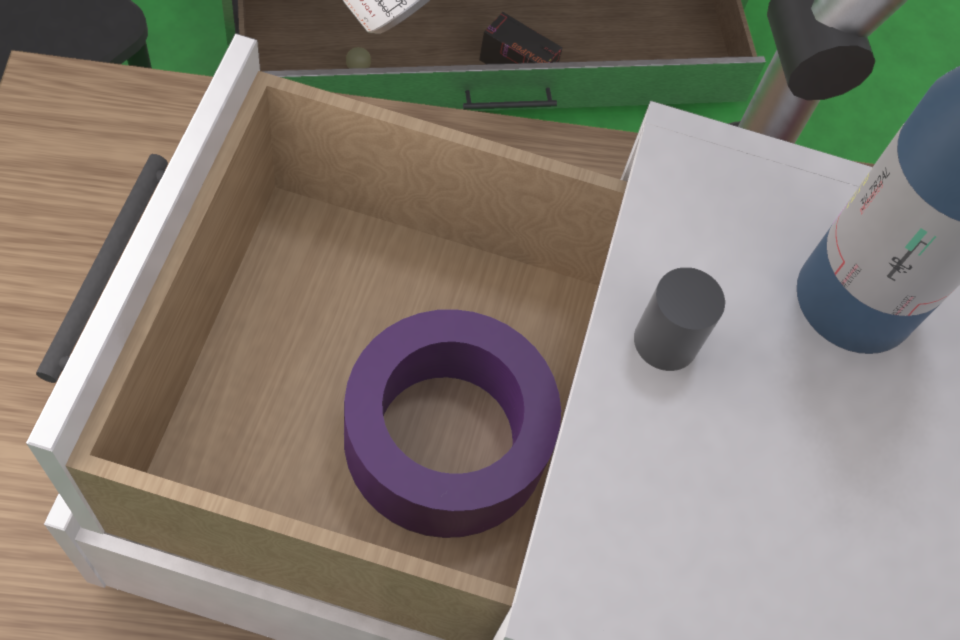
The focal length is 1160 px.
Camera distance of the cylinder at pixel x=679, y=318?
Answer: 501 mm.
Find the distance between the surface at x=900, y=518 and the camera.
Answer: 516 mm.
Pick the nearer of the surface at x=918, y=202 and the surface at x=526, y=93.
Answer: The surface at x=918, y=202.
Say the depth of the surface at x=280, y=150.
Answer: 687 mm.
